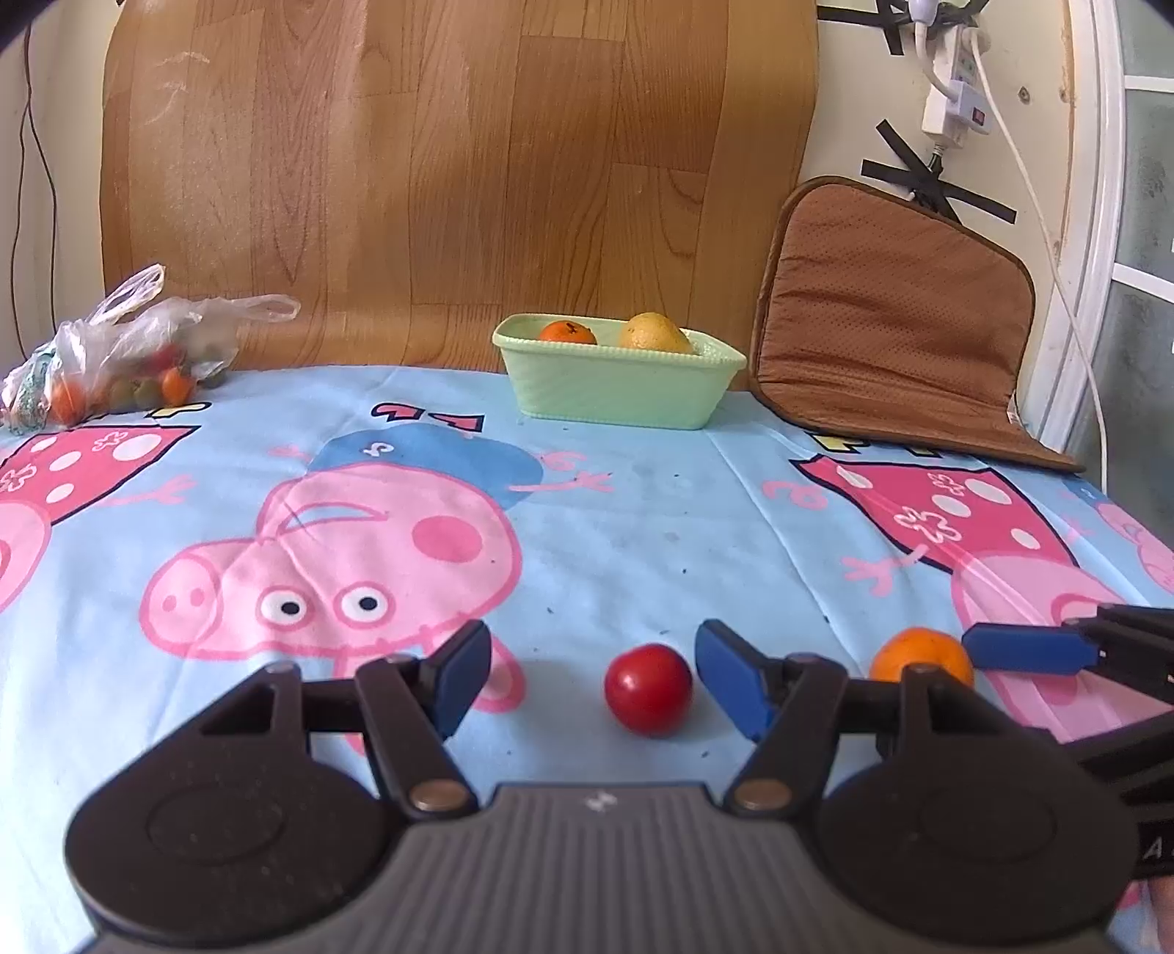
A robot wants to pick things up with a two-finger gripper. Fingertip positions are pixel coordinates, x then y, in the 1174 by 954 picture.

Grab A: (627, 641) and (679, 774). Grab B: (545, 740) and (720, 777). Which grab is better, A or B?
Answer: A

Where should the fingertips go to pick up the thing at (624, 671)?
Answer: [[567, 685], [726, 718]]

